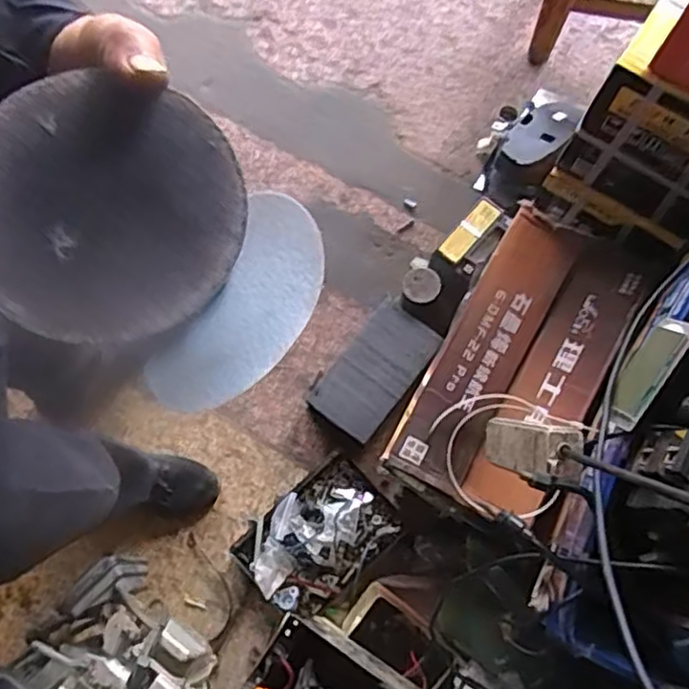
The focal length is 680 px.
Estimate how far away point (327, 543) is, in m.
1.153
